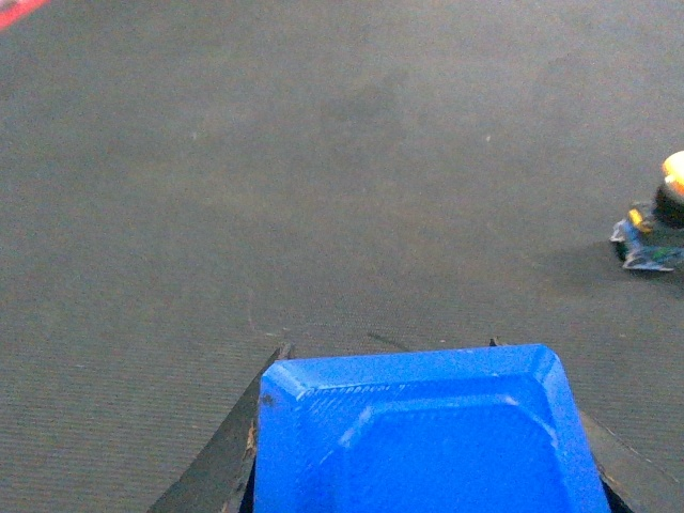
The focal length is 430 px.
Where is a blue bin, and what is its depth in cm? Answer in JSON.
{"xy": [468, 430], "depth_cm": 6.2}
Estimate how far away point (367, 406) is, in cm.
6.2
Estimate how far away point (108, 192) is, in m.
0.370
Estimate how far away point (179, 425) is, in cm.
23.4
